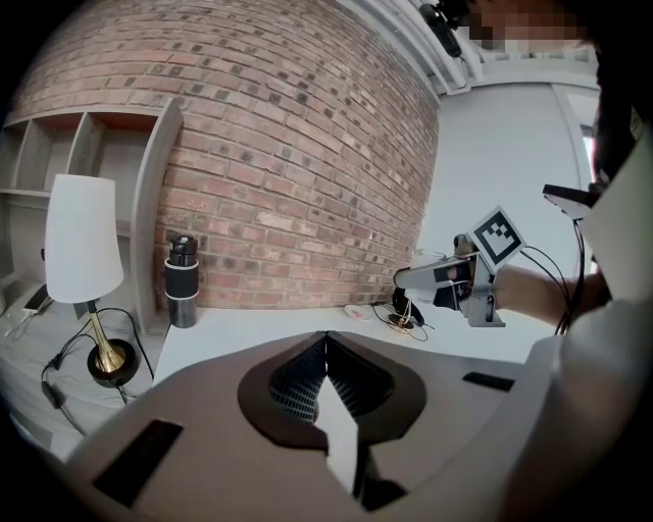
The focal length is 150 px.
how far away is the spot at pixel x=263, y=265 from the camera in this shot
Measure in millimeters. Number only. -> 525
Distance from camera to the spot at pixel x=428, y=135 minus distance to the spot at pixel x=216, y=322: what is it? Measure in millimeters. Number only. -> 419
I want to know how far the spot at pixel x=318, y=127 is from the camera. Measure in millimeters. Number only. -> 473
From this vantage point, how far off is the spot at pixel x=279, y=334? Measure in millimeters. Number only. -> 462
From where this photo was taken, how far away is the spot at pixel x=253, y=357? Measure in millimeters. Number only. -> 70
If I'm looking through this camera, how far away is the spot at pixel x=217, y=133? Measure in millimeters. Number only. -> 327
